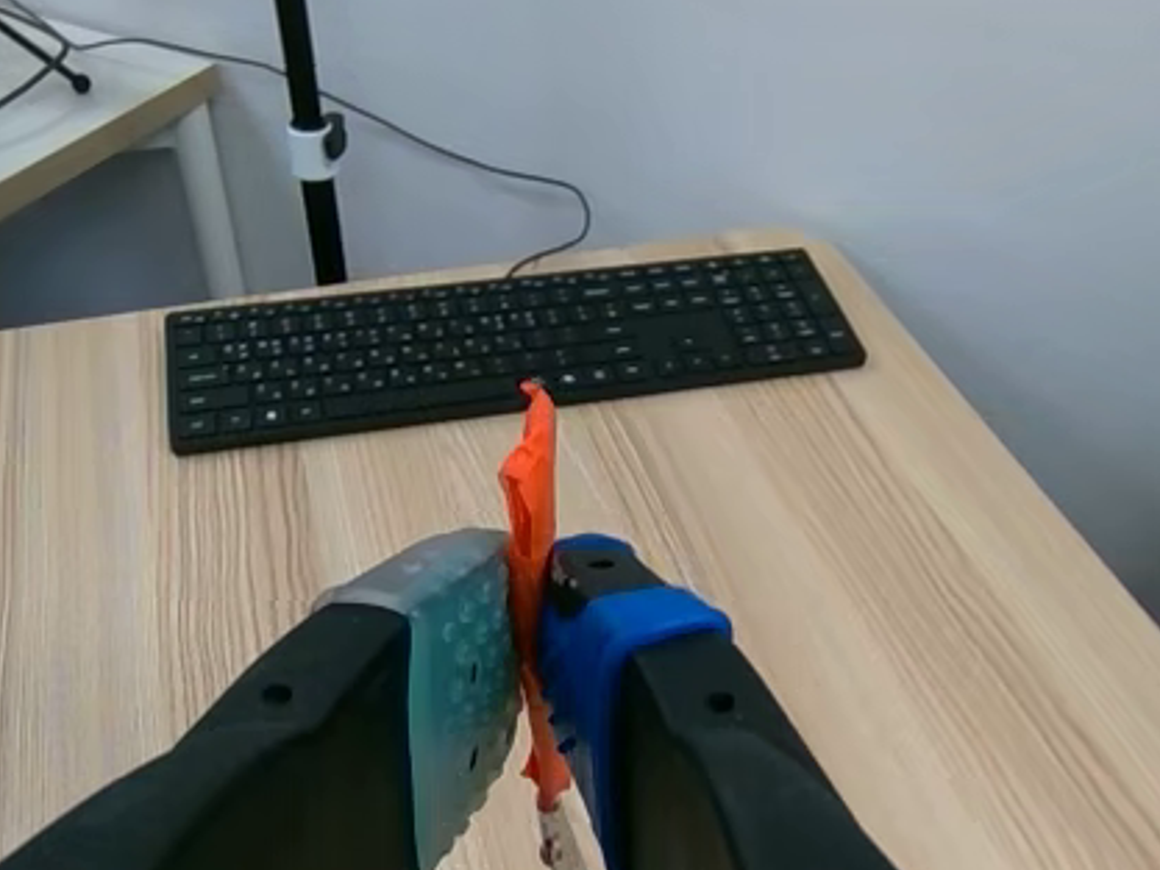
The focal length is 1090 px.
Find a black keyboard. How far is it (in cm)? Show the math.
Position in the image: (510, 348)
Opposite edges: (164, 385), (837, 301)
Apparent span = sqrt((837 - 164)^2 + (385 - 301)^2) = 678 px
True span: about 42.7 cm
Depth = focal length * true span / apparent span = 1090 * 42.7 / 678 = 68.6 cm
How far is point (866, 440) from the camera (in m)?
0.658
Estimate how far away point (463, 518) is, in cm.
59.1
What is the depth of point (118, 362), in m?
0.661
